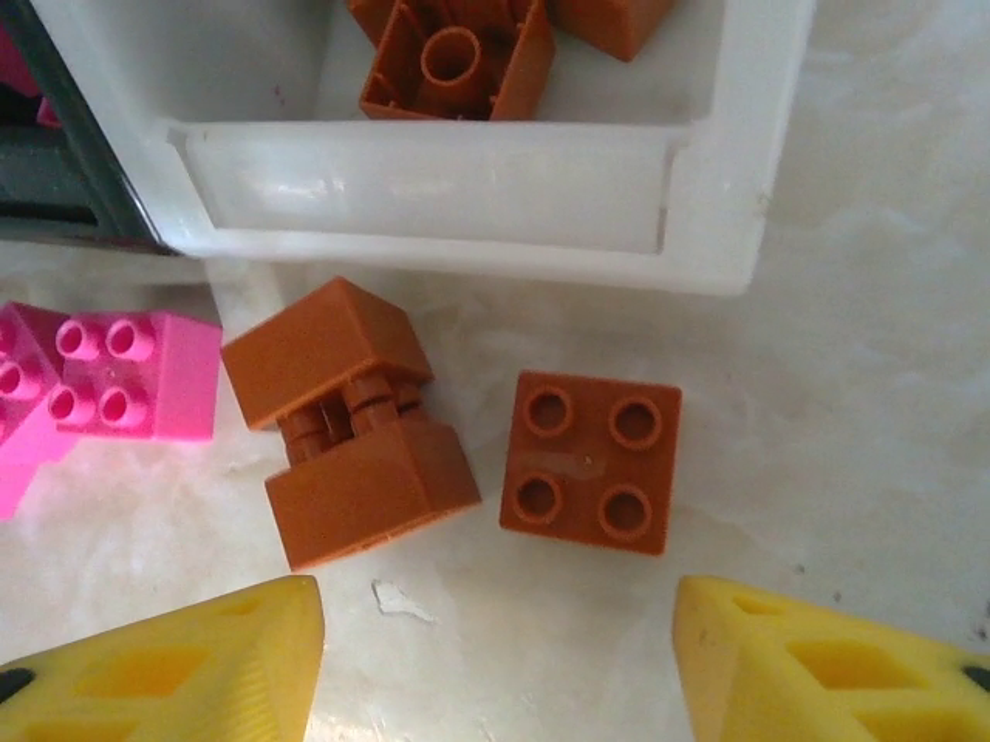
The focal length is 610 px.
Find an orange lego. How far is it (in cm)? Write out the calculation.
Pixel: (593, 441)
Endpoints: (509, 452), (672, 471)
Span in the image = sqrt((672 - 509)^2 + (471 - 452)^2) = 164 px
Actual span ≈ 3.0 cm
Depth = focal length * actual span / span in the image = 610 * 3.0 / 164 = 11.2 cm
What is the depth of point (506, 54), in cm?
13.4
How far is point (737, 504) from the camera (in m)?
0.125
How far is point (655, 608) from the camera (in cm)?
12.7
